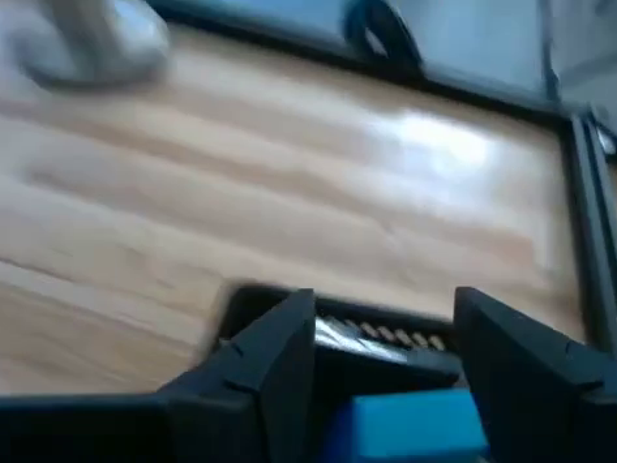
Q1. Along the viewing direction, how far away is the point at (334, 248)? A rough figure will do.
A1. 10 inches

Q2. Does the point at (384, 326) fall at a range of less than 10 inches from the camera?
A2. Yes

Q3. Which sits closer to the camera, the point at (369, 77) or the point at (590, 244), in this frame?
A3. The point at (590, 244)

